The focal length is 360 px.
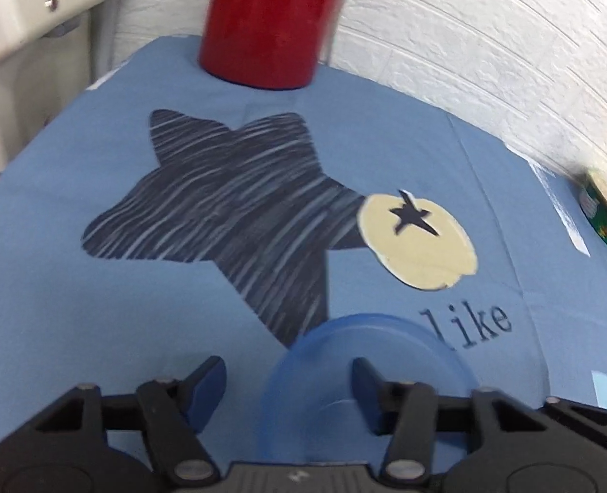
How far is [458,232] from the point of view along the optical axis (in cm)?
28.2

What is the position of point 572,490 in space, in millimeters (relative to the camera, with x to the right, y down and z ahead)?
(47, 41, 38)

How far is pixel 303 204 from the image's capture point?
0.245m

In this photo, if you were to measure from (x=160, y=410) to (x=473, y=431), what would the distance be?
0.258 ft

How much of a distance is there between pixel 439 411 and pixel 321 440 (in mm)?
71

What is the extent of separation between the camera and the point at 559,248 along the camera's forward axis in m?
0.338

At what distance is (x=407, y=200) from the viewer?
0.286 m

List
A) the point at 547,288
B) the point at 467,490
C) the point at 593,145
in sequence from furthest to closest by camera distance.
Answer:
the point at 593,145
the point at 547,288
the point at 467,490

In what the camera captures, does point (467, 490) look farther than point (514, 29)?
No

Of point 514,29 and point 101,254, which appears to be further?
point 514,29

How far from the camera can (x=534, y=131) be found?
1.509 feet

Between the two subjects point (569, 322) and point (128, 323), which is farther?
point (569, 322)

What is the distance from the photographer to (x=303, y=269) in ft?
0.692

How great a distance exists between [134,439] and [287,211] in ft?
0.541

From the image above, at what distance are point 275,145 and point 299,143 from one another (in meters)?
0.023

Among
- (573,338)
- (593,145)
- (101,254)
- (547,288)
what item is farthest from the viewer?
(593,145)

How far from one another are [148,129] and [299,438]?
240 mm

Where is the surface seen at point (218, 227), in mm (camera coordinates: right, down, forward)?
(-51, -12, 212)

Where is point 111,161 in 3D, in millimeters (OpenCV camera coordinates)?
(-133, -62, 222)

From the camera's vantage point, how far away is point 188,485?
50 mm

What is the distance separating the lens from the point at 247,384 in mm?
159

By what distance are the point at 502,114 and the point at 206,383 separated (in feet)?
1.741

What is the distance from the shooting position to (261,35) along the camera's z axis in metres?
0.307
